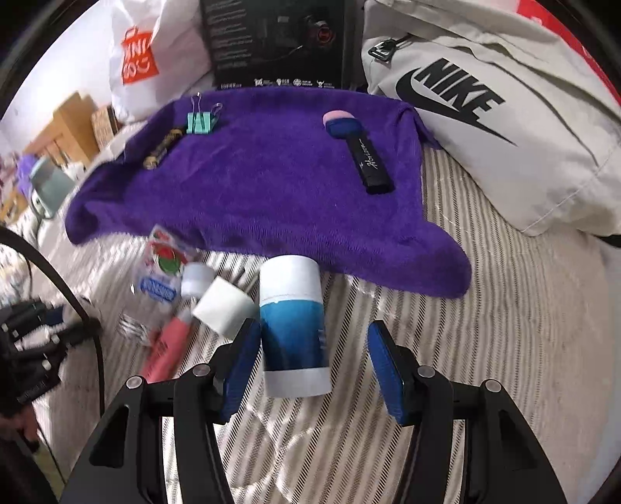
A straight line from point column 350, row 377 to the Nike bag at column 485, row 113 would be 23.9 cm long.
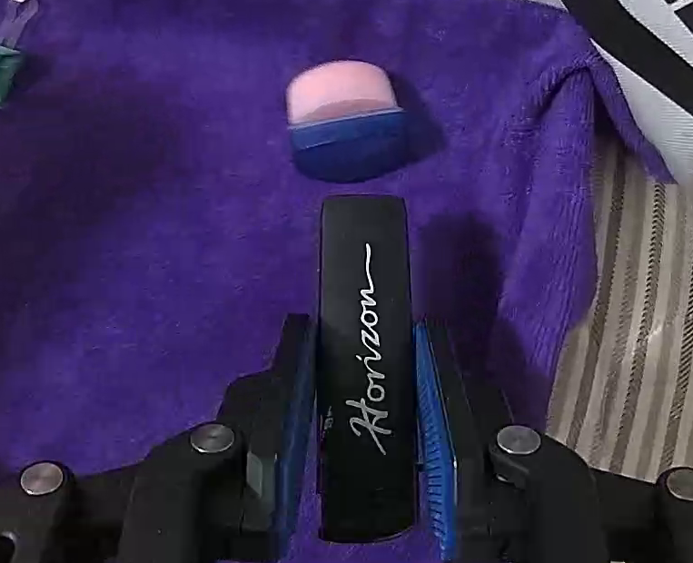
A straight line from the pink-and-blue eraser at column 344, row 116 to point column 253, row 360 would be 7.7 cm long.
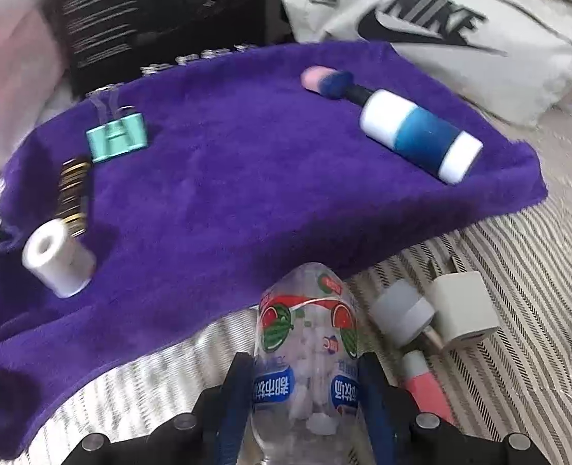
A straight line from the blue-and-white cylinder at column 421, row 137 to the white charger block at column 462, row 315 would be 11.2 cm long.
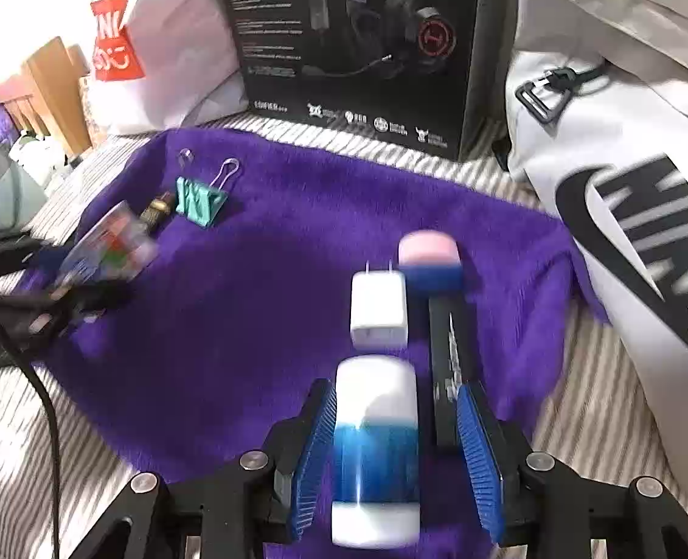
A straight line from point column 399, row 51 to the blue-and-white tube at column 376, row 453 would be 24.0 cm long.
